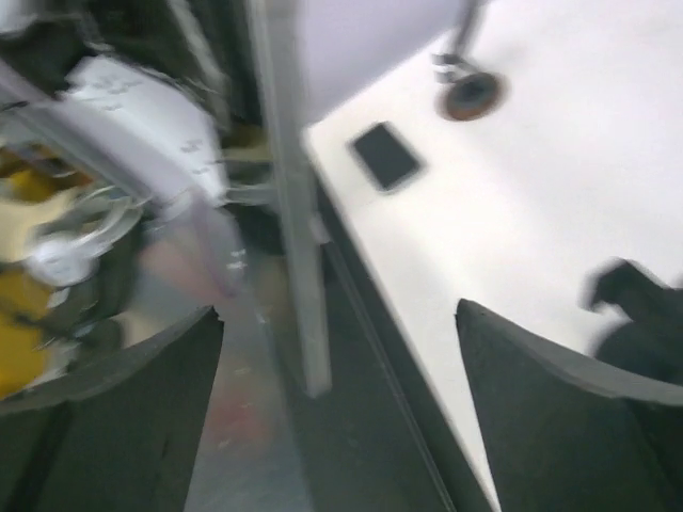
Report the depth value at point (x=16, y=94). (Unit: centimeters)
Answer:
63.0 cm.
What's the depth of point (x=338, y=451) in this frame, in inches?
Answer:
Estimated at 17.0 in.
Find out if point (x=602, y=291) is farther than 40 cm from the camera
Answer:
no
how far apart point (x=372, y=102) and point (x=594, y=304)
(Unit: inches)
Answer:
22.1 in
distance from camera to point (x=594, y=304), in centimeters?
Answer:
23.7 cm.
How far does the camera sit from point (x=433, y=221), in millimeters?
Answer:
Close to 527 mm.
